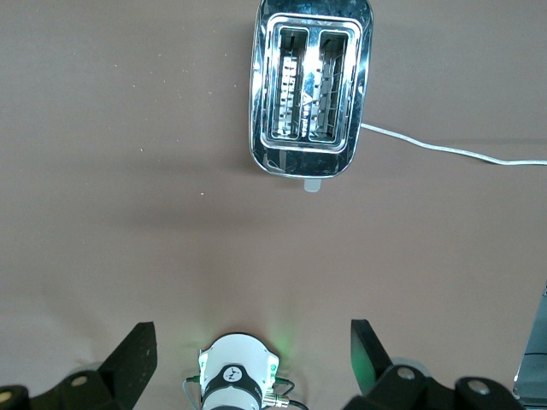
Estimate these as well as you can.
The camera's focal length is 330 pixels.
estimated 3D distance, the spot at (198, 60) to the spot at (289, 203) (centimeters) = 31.6
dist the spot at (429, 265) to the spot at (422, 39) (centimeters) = 44.6
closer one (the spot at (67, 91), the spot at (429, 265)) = spot at (67, 91)
